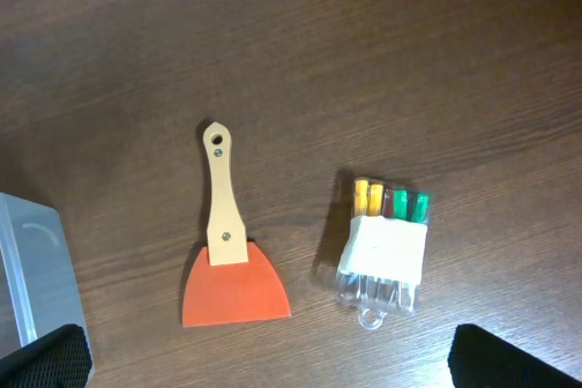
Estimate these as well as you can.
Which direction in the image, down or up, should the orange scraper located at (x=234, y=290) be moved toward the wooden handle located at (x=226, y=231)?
Up.

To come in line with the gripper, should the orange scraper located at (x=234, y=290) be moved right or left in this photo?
Right.

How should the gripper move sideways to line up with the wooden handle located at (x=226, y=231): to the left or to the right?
Left.

